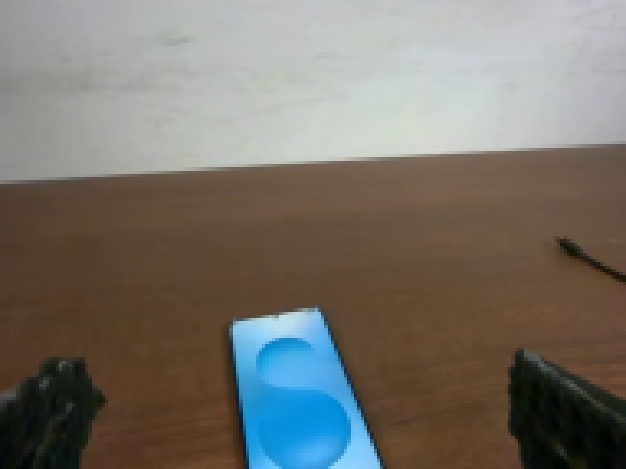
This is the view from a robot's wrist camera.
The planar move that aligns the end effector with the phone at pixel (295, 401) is 1 cm left and 15 cm down.
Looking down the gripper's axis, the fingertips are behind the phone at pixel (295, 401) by 13 cm.
